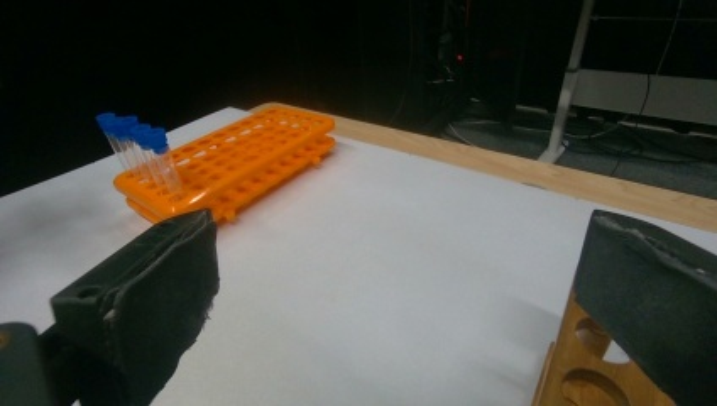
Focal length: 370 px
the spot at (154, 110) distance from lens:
1119 mm
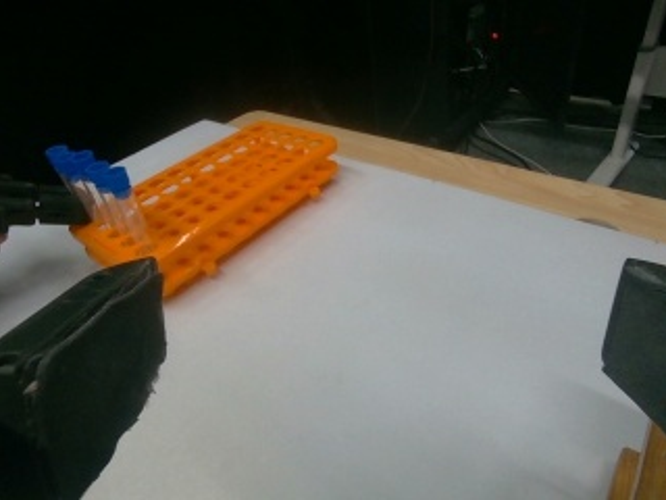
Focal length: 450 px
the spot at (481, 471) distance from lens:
234 mm
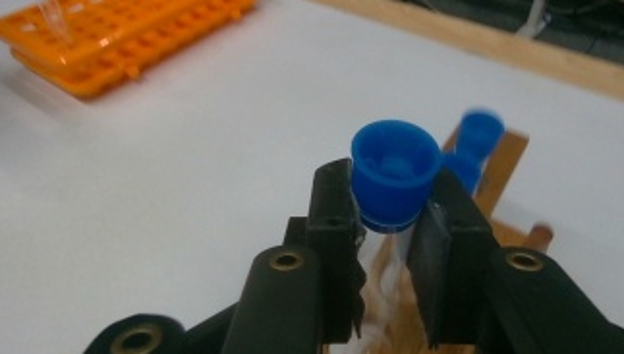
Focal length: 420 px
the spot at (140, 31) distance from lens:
390 mm
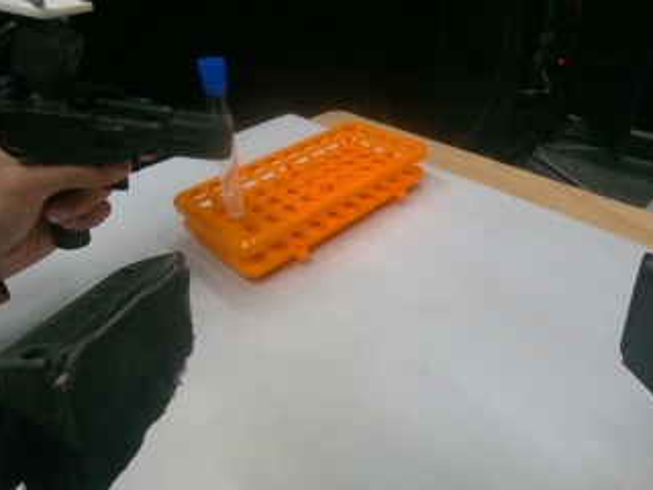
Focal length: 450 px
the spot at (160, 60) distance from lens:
1109 mm
